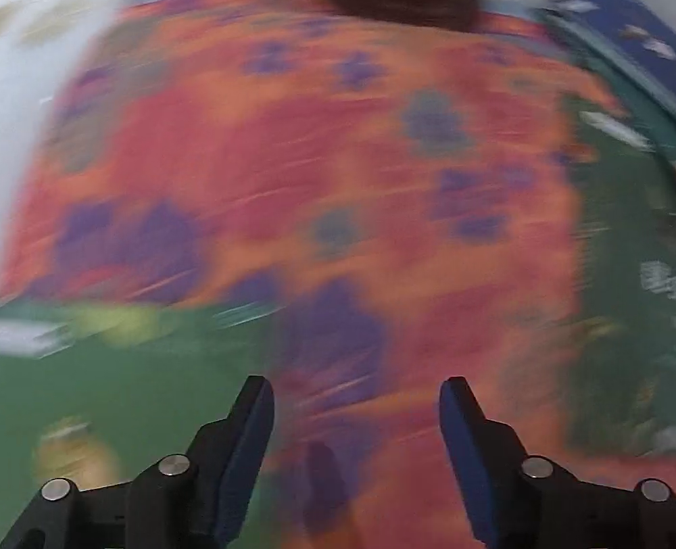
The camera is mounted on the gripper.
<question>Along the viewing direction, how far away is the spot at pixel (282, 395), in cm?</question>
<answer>16 centimetres</answer>
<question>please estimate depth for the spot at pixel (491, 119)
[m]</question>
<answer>0.21 metres</answer>
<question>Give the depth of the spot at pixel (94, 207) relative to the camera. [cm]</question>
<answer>18 centimetres</answer>
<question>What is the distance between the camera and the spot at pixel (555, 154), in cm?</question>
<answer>21 centimetres</answer>
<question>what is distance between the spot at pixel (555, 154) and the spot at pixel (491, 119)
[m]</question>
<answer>0.04 metres</answer>
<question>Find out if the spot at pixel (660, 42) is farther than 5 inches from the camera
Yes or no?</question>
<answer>Yes</answer>
